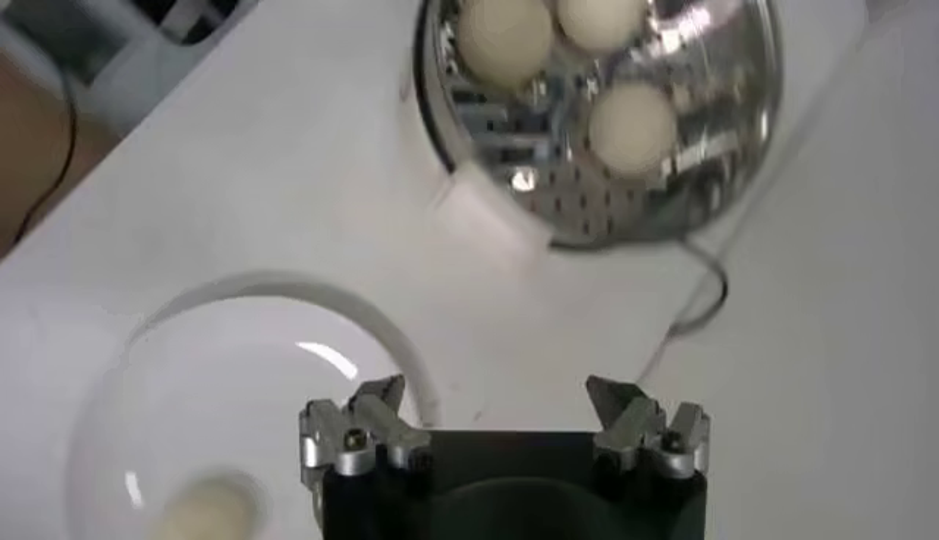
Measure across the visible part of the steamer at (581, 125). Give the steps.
Real size ~ 27.4 cm
Endpoints: (432, 125), (773, 125)
Size in the image = 773 - 432 = 341 px
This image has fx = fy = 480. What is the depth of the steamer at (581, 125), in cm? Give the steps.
Distance from the camera = focal length * real size / size in the image = 480 * 27.4 / 341 = 38.6 cm
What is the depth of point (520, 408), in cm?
55.9
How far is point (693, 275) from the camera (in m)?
0.63
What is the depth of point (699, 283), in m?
0.63
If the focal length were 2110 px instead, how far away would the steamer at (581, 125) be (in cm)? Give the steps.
Distance from the camera = focal length * real size / size in the image = 2110 * 27.4 / 341 = 169.5 cm
